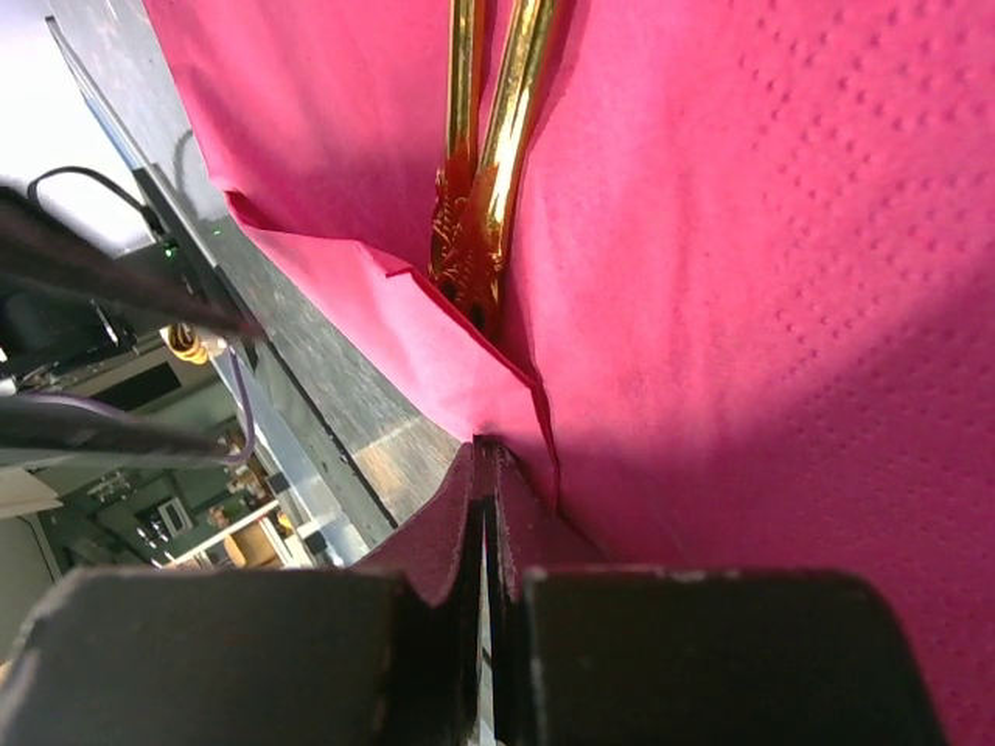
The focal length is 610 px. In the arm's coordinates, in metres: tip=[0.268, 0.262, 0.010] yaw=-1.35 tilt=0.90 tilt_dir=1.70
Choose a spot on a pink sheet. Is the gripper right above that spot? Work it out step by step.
Pink sheet: pixel (751, 325)
Where the gripper would land: (495, 453)
Gap right in the picture ≈ 0.049 m
Gap up in the picture ≈ 0.076 m
Picture right, in the arm's axes = (cos(yaw), sin(yaw)) = (cos(-1.35), sin(-1.35)) = (0.219, -0.976)
Picture up, in the arm's axes = (-sin(yaw), cos(yaw)) = (0.976, 0.219)
Move = gap right · picture right + gap up · picture up = 0.049 · (0.219, -0.976) + 0.076 · (0.976, 0.219) = (0.085, -0.031) m
Goal = tip + move = (0.268, 0.262) + (0.085, -0.031) = (0.353, 0.231) m
Length of the move = √(0.085² + (-0.031)²) = 0.090 m
Lined up (within 0.02 m)? 0.090 ≥ 0.02, so no
